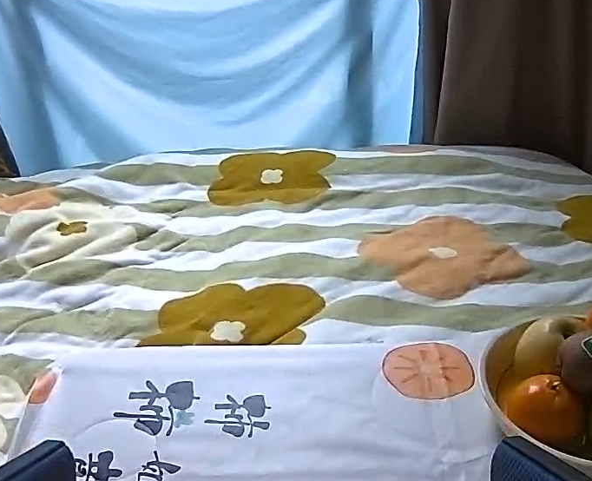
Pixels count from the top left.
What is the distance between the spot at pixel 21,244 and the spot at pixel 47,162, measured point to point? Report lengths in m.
Approximately 0.70 m
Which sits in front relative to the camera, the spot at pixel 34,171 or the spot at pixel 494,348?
The spot at pixel 494,348
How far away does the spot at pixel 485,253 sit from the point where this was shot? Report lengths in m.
Approximately 1.11 m
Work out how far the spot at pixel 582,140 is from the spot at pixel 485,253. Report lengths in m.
Approximately 0.76 m
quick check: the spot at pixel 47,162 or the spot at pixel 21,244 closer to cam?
The spot at pixel 21,244
